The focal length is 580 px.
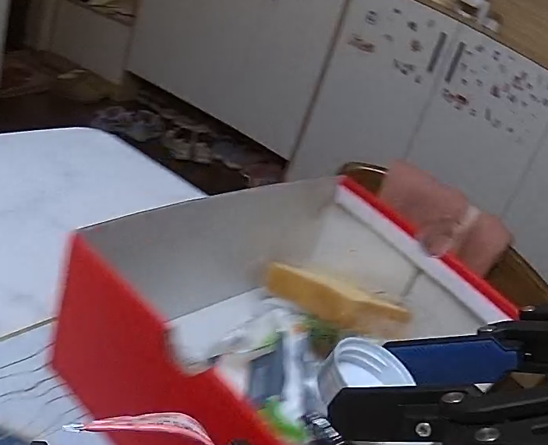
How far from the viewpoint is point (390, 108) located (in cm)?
194.4

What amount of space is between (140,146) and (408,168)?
5.711 ft

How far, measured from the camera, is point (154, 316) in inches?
10.31

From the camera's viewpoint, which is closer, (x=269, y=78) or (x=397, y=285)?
(x=397, y=285)

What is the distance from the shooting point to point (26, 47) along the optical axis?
2.880 metres

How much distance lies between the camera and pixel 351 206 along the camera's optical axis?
0.492 meters

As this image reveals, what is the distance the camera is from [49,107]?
8.030ft

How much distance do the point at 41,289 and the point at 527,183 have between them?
1660 millimetres

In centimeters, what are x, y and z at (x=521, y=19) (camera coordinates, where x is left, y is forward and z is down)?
(-91.9, 189.0, -74.5)

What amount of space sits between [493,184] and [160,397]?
172.3 centimetres

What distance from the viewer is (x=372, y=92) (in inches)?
77.57

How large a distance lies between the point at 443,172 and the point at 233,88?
2.932 ft

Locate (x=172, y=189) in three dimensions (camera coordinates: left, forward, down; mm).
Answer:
(103, 593, -34)

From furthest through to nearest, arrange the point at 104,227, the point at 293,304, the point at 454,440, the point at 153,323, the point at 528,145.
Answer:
the point at 528,145, the point at 293,304, the point at 104,227, the point at 153,323, the point at 454,440

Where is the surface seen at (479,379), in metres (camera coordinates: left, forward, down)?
(-0.078, 0.203, 0.054)

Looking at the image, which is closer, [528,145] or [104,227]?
[104,227]

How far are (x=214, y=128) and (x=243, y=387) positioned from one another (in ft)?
7.304

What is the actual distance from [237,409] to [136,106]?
8.191ft

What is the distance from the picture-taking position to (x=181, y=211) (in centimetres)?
36.0

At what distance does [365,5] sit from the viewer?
1.906 meters

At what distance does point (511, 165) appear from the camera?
1.746 meters

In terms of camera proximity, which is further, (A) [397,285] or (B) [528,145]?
(B) [528,145]

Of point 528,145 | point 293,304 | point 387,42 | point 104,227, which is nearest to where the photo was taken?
point 104,227
